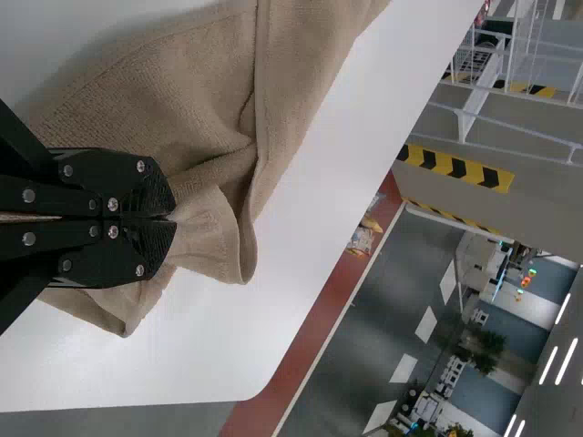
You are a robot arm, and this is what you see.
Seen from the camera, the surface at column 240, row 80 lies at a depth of 27.2 centimetres.
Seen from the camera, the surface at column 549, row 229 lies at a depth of 218.1 centimetres.
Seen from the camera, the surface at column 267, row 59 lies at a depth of 27.8 centimetres.
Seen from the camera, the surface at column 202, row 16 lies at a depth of 23.5 centimetres.
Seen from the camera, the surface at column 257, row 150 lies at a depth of 28.5 centimetres.
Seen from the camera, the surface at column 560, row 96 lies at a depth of 209.4 centimetres.
